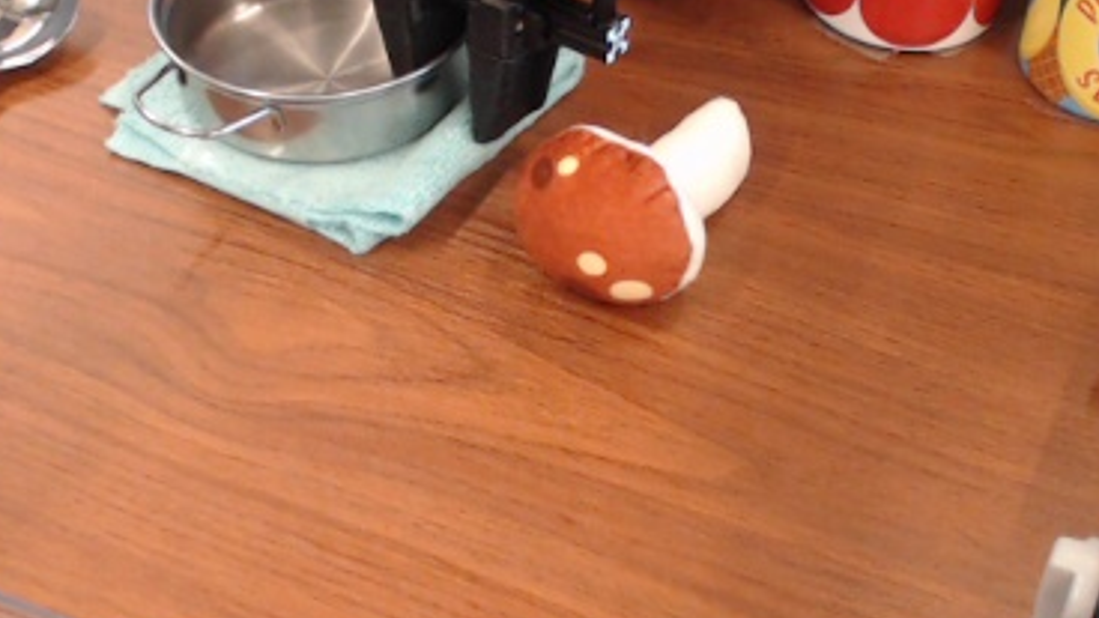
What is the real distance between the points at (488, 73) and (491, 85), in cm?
0.4
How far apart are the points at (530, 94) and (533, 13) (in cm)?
3.8
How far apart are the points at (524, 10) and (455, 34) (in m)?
0.059
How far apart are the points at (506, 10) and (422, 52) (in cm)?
5.1
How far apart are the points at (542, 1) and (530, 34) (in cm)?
0.9
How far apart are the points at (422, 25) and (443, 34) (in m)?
0.012
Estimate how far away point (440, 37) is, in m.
0.536
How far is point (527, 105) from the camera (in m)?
0.527
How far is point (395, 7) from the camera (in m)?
0.513
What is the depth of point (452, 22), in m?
0.538
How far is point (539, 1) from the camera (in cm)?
49.1
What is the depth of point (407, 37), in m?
0.522
